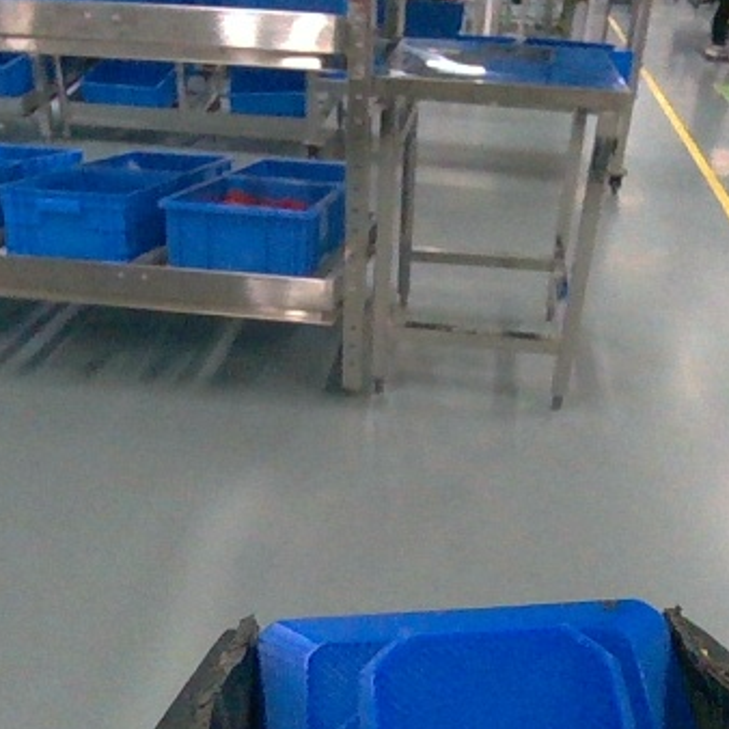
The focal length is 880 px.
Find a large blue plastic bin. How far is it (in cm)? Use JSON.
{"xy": [212, 234], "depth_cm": 195.7}
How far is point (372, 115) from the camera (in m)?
1.917
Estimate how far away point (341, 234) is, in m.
2.182
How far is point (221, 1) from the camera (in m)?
2.253
